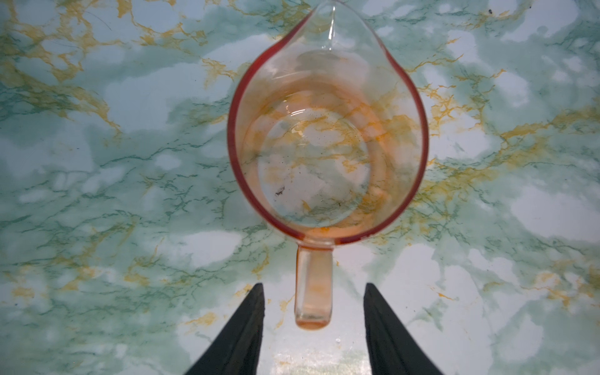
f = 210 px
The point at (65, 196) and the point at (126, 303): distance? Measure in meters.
The direct distance between the point at (65, 196) and the point at (126, 303) works out to 0.083 m.

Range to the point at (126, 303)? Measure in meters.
The point at (126, 303) sits 0.144 m from the camera.

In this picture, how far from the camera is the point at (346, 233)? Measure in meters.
Looking through the camera, the point at (346, 233) is about 0.160 m away.

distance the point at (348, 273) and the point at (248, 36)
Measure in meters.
The point at (248, 36) lies at a distance from the point at (348, 273) of about 0.191 m.

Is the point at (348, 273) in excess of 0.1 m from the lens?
Yep

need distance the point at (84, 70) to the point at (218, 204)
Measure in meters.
The point at (218, 204) lies at a distance from the point at (84, 70) of about 0.139 m.

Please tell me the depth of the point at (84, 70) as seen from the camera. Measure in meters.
Measured from the camera, the point at (84, 70) is 0.158 m away.

